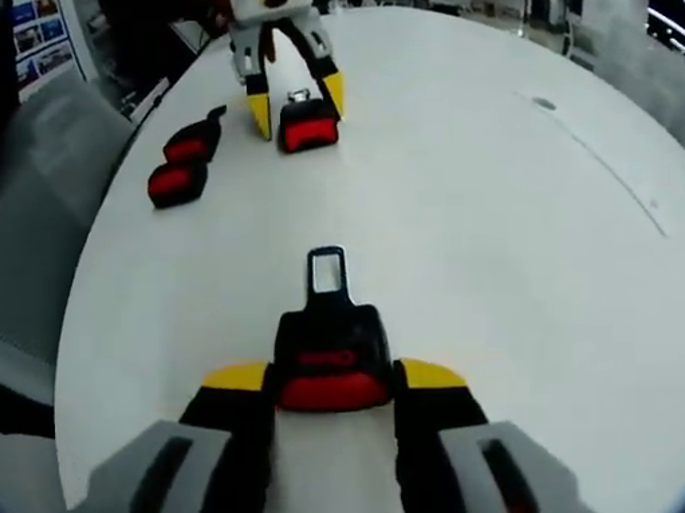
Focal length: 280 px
[INFO] the point at (527, 391) z distance from camera: 11.0 centimetres
[INFO] depth to the point at (213, 169): 24.2 centimetres
[INFO] camera range to the point at (527, 421): 10.1 centimetres
[INFO] depth reading for the point at (469, 324): 13.6 centimetres
[INFO] the point at (275, 272) camera distance: 16.7 centimetres
